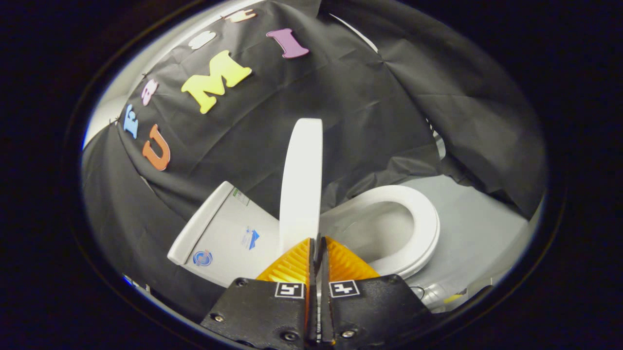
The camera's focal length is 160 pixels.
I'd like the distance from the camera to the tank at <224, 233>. 34.3 centimetres
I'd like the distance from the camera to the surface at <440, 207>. 58.2 centimetres
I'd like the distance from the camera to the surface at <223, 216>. 38.1 centimetres
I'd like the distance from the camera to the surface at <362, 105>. 83.5 centimetres
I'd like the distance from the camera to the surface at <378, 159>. 102.3 centimetres
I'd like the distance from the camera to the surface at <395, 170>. 103.6 centimetres
